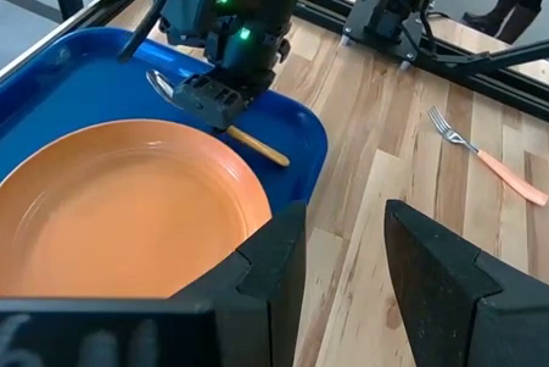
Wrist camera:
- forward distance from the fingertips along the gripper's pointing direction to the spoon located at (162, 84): 14in
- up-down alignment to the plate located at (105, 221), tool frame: down by 5in
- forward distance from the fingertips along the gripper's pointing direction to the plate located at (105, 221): 9in
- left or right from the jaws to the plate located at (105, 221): left
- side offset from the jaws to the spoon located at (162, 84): left by 7in
